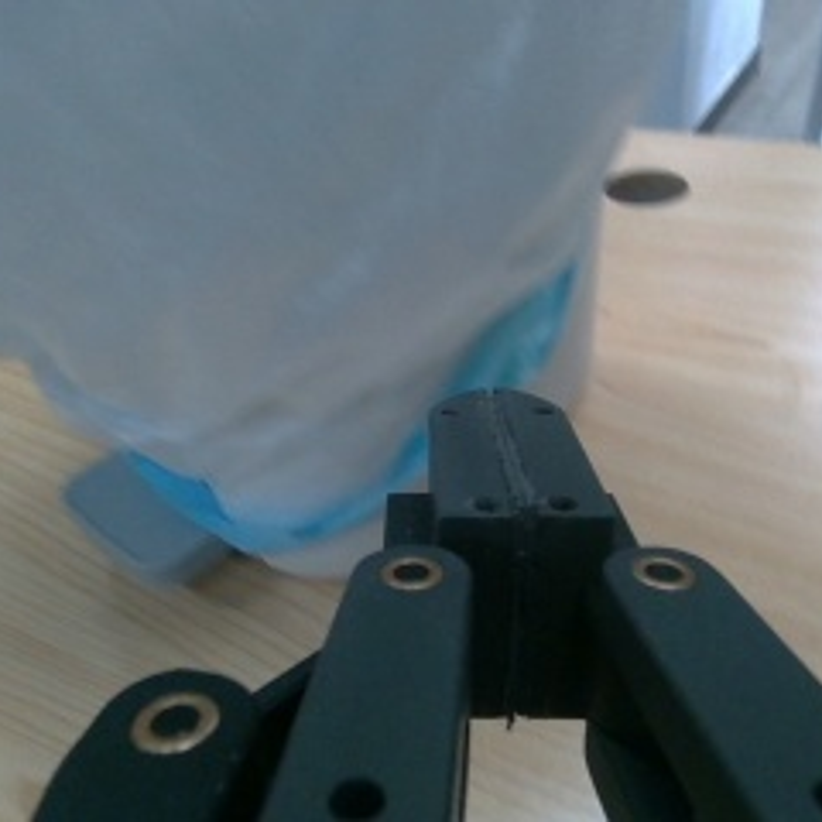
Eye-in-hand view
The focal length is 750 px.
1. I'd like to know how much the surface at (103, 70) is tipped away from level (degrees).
89
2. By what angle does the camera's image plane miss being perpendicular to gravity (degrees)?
50
